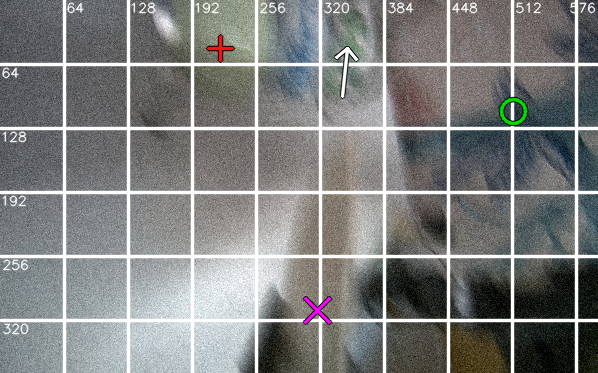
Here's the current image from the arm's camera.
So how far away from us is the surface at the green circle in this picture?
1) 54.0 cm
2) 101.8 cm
1
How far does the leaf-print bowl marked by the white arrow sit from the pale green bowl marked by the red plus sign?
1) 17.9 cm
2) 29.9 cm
1
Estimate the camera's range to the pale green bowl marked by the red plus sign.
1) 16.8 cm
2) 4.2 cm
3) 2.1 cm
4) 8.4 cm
1
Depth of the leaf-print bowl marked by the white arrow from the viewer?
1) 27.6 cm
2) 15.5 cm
1
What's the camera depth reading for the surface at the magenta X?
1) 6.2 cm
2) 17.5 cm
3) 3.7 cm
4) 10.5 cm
1
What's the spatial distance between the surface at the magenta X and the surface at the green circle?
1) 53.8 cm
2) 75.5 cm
2
